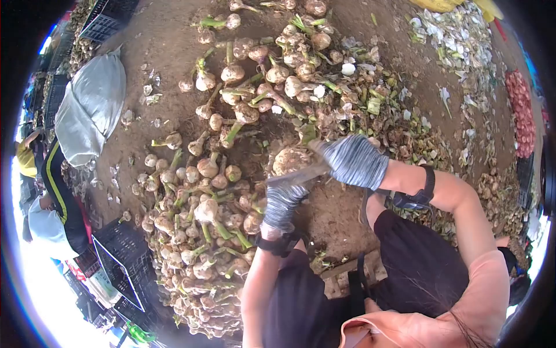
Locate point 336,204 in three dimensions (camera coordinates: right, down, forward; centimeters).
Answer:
(16.5, 8.7, 54.8)

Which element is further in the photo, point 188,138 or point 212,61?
point 188,138

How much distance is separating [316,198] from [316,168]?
0.27 meters

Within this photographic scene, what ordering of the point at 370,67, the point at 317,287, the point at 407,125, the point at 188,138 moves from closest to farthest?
the point at 317,287 < the point at 370,67 < the point at 407,125 < the point at 188,138

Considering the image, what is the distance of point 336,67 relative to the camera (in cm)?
43.8

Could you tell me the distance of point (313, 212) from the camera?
0.56 meters

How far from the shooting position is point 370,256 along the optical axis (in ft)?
1.87

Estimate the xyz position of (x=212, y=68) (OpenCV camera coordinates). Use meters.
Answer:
(-0.230, -0.346, 0.461)

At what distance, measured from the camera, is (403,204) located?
0.29 metres

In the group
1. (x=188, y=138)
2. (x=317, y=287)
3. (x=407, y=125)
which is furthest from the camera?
(x=188, y=138)

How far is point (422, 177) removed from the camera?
9.31 inches

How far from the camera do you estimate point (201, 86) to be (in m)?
0.44

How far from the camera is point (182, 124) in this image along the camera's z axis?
512 mm

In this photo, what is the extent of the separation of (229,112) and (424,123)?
0.68 m

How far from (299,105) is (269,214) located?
31.5 cm

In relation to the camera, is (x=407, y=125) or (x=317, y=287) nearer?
(x=317, y=287)

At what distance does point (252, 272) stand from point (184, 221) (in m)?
0.26

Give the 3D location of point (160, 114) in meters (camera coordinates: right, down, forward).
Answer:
(-0.457, -0.229, 0.509)

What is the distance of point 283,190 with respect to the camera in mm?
306

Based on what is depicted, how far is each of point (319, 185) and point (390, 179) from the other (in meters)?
0.28

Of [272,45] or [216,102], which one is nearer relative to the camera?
[272,45]

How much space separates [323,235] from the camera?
1.894 ft

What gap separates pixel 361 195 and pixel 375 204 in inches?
4.00
